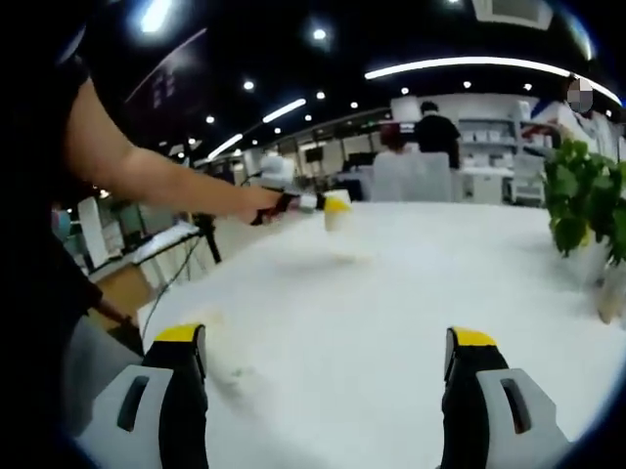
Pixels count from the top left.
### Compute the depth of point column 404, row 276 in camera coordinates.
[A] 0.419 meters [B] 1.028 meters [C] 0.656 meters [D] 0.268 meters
[A]

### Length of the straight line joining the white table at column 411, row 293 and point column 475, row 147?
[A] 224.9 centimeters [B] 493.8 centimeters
[B]

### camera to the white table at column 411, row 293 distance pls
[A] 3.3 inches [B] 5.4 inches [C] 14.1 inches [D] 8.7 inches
[C]

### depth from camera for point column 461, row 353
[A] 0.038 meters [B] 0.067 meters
[B]

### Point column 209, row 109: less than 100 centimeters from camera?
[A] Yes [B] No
[B]

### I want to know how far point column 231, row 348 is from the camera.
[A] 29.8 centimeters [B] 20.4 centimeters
[A]

